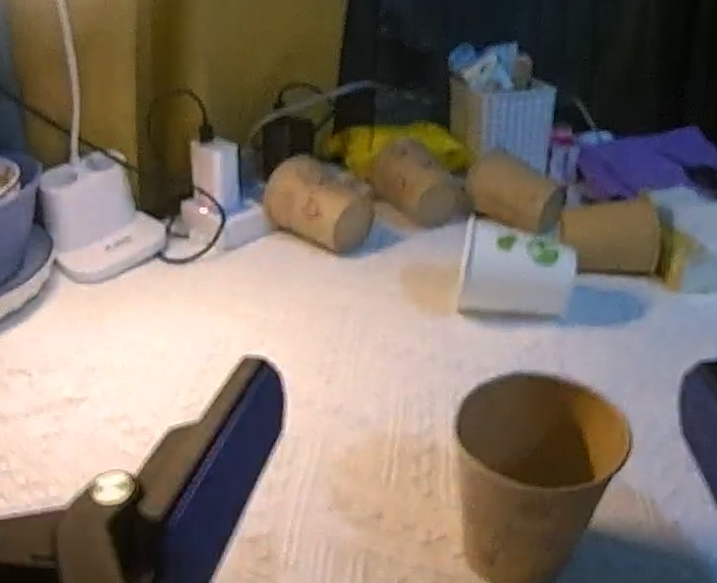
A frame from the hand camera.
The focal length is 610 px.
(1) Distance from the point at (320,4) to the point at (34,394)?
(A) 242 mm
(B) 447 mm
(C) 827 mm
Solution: B
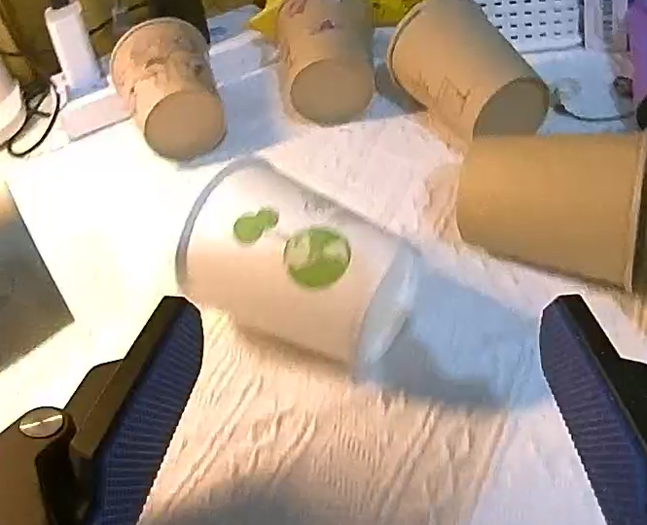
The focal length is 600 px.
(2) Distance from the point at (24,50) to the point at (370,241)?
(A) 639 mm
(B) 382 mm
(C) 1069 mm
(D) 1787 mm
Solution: B
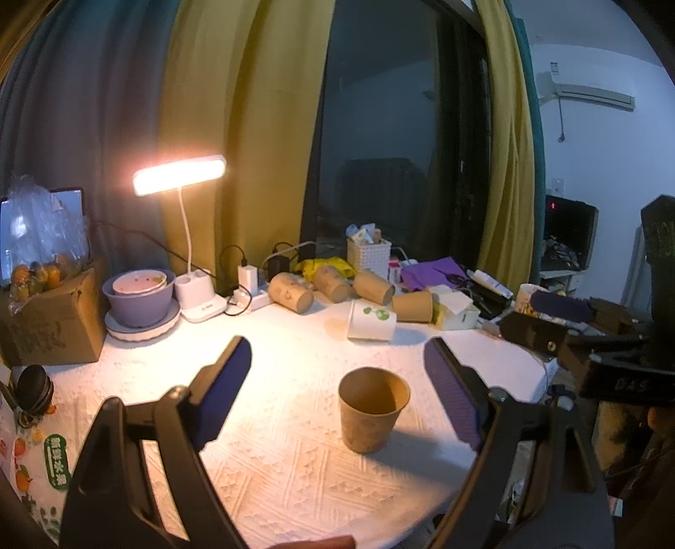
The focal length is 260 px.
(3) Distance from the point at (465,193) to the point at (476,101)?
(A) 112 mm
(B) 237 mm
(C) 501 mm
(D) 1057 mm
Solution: C
